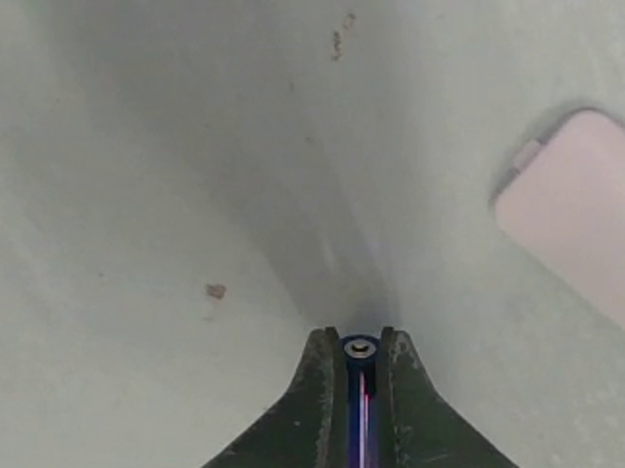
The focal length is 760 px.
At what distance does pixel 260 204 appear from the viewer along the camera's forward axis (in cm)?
14.8

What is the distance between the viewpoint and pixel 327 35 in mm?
133

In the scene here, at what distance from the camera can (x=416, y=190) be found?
0.460ft

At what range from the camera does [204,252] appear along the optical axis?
15.5cm

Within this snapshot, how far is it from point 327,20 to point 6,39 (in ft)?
0.199

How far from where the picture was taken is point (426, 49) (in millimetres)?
130

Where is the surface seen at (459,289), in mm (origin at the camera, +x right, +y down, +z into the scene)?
(29, 11, 147)

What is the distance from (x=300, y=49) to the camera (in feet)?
0.441

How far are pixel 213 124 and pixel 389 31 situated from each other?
0.037 metres

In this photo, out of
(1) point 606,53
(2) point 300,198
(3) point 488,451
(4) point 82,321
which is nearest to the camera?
(3) point 488,451

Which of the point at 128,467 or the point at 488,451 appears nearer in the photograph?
the point at 488,451

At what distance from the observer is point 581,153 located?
0.130 m

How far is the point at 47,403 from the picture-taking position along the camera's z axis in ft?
0.590

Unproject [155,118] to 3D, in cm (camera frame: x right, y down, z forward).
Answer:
(-2.9, -2.1, 14.5)

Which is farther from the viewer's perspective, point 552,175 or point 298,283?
point 298,283

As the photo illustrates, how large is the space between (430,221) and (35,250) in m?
0.083

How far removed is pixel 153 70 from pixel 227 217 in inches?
1.20

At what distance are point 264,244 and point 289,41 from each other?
4.0 cm

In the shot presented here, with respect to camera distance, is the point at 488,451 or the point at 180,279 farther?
the point at 180,279

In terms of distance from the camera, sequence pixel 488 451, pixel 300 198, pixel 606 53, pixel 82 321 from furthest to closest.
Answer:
pixel 82 321, pixel 300 198, pixel 606 53, pixel 488 451

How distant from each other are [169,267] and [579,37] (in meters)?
0.090

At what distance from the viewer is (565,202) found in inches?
5.25

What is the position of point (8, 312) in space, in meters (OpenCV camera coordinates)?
(-0.067, 0.017, 0.171)
